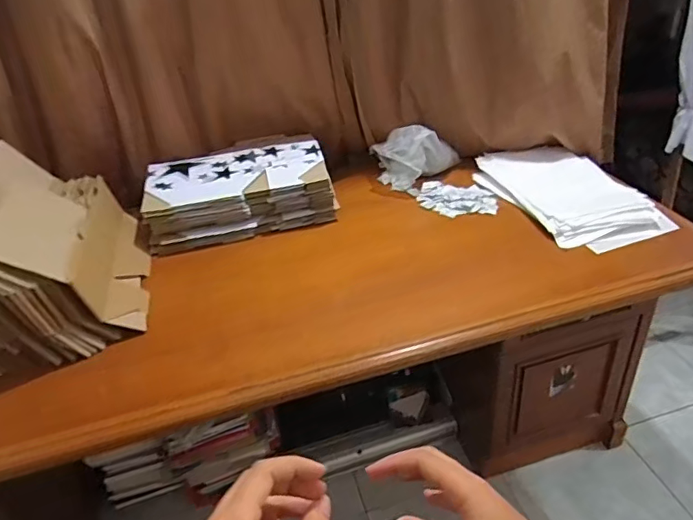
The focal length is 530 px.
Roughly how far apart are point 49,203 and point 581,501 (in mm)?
1489

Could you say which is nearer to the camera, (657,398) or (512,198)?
(512,198)

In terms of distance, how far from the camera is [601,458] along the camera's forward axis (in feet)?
5.035

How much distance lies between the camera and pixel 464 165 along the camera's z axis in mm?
1474

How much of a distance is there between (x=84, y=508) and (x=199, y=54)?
49.07 inches

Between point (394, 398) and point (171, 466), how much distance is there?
0.659 metres

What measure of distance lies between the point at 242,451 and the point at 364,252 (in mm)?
659

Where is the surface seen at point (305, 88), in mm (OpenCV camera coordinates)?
(-109, -459, 1425)

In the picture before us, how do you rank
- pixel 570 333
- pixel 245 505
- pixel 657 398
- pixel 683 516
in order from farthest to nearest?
1. pixel 657 398
2. pixel 683 516
3. pixel 570 333
4. pixel 245 505

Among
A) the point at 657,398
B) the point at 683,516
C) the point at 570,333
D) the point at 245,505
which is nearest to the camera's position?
the point at 245,505

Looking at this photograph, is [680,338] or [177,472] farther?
[680,338]

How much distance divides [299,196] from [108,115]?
543mm

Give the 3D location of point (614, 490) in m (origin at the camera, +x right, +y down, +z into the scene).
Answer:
(0.748, 0.642, 1.463)

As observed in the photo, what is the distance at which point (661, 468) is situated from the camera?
1506mm

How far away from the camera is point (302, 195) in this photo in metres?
1.256

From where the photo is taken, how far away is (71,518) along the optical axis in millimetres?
1442

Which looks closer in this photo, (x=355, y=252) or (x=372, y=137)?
(x=355, y=252)

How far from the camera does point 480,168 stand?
1433 mm

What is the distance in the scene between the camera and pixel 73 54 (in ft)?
4.032

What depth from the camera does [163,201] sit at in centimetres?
121.9

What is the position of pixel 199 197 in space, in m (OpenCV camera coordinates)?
(-0.338, -0.144, 1.236)

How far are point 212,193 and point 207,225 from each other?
8.0 cm

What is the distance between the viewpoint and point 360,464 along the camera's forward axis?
4.985ft
